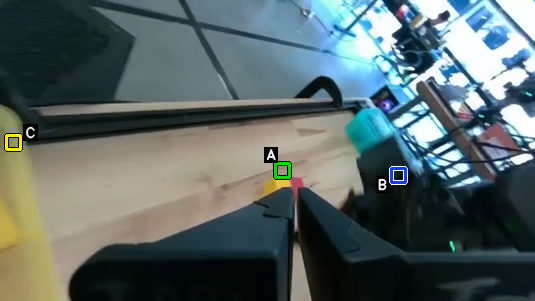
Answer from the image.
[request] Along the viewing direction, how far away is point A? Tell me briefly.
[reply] Roughly 46 cm from the viewpoint.
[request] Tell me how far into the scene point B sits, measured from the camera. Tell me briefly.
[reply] Point B sits about 20 cm away.
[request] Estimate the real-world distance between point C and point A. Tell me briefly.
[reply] Close to 34 cm.
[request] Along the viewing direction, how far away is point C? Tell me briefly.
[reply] Roughly 21 cm.
